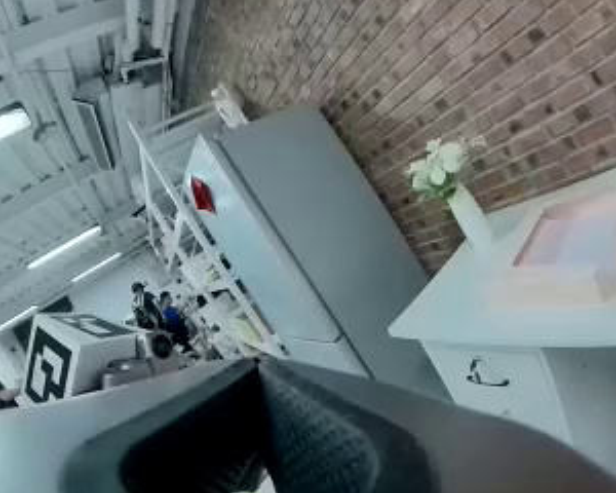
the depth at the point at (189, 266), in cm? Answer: 210.0 centimeters
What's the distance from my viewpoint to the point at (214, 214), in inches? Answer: 49.3 inches
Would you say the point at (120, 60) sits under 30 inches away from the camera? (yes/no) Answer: no
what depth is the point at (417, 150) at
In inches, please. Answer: 44.6 inches
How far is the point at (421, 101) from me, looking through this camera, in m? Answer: 1.000 meters
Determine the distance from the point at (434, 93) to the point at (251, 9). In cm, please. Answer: 100.4 centimeters
